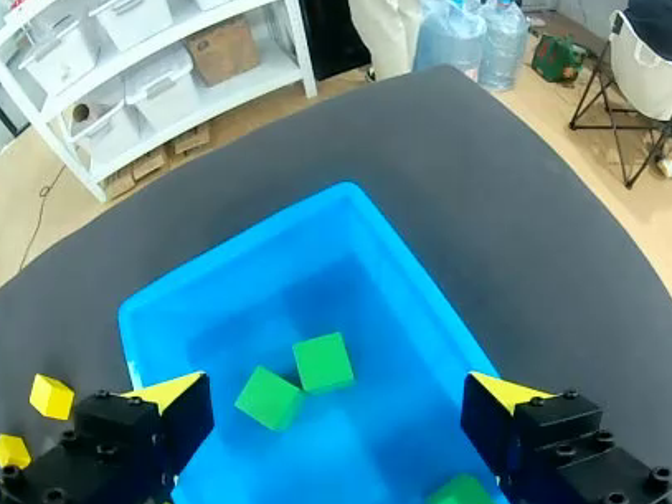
point (129, 187) camera distance: 53 in
3D dist point (595, 152) to point (129, 187): 81 in
depth to point (370, 357): 9 in
point (496, 151) distance from lens: 12 in
estimated depth of point (364, 440): 8 in
foreground pick, point (595, 152) vs point (593, 52): point (595, 152)
